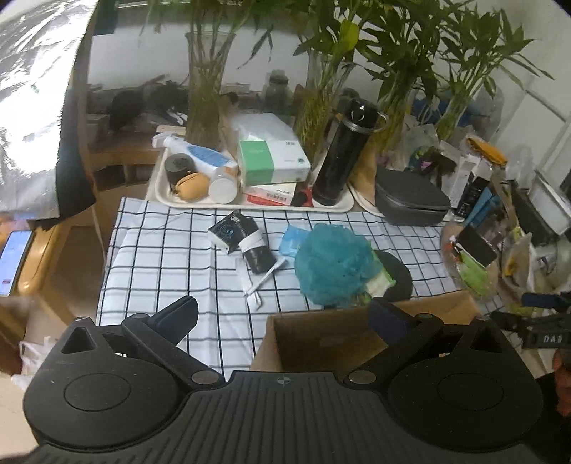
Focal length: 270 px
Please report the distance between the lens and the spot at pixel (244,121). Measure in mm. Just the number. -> 586
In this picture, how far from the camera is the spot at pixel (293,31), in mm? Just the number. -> 811
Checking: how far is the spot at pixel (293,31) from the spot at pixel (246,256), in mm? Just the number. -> 931
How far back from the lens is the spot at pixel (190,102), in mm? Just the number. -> 502
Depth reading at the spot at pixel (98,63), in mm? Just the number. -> 716
